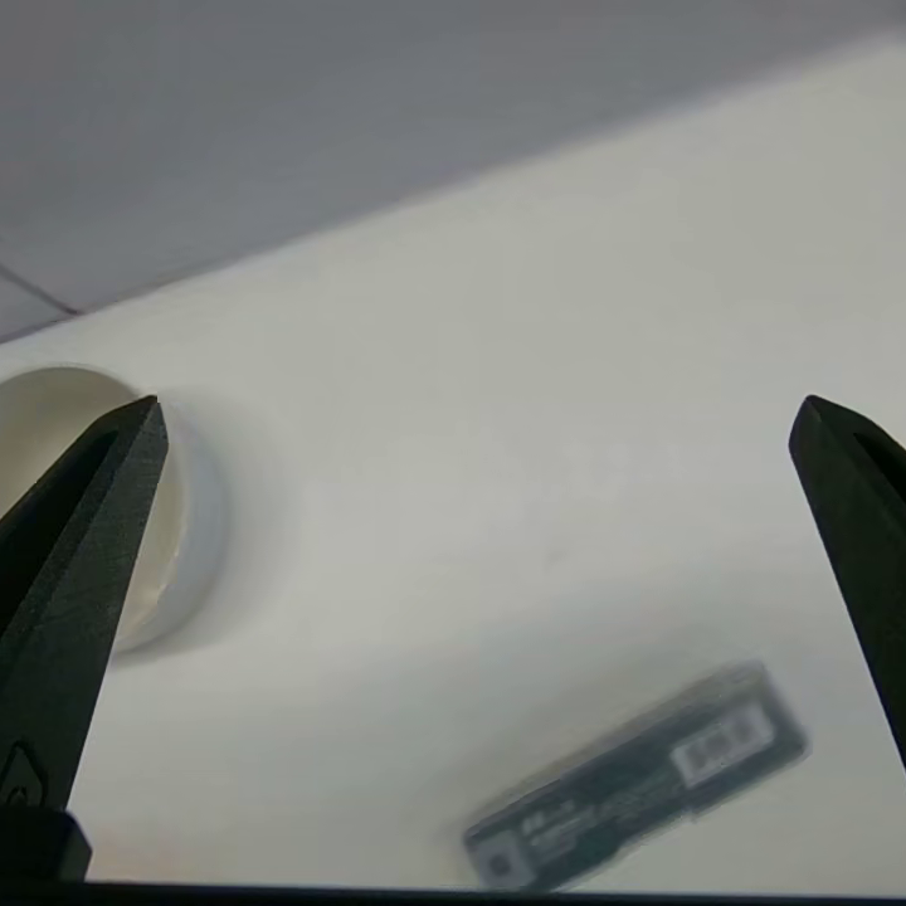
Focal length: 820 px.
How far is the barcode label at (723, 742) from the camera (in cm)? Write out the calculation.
Physical size ≈ 3.7 cm
Edges: (677, 768), (768, 719)
Size in the image = sqrt((768 - 677)^2 + (768 - 719)^2) = 103 px
Depth = focal length * physical size / size in the image = 820 * 3.7 / 103 = 29.5 cm
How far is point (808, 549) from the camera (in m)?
0.312
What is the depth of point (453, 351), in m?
0.357
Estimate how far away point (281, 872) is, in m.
0.324
